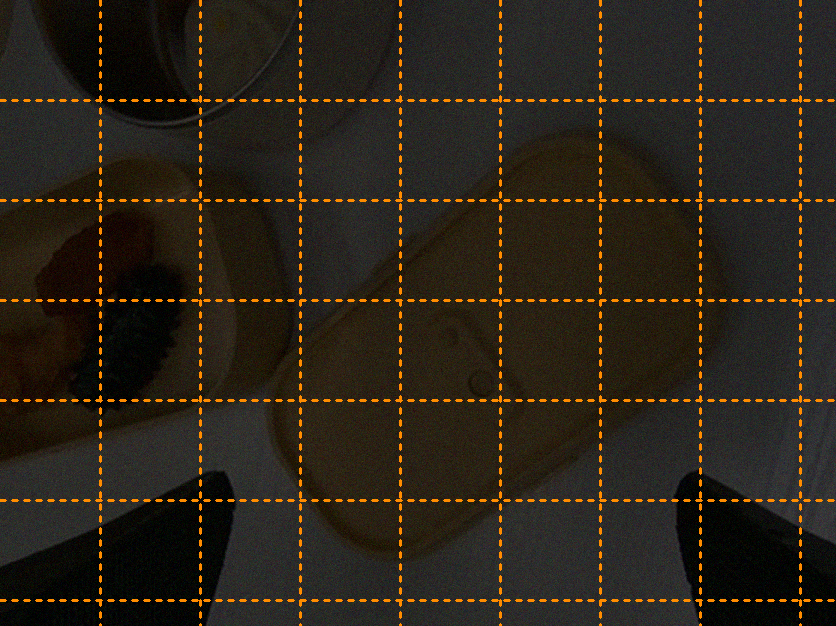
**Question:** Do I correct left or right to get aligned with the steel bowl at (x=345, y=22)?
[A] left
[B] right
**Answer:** [A] left

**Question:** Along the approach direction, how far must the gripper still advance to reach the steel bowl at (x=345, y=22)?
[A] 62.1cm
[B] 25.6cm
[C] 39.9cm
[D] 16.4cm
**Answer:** [D] 16.4cm

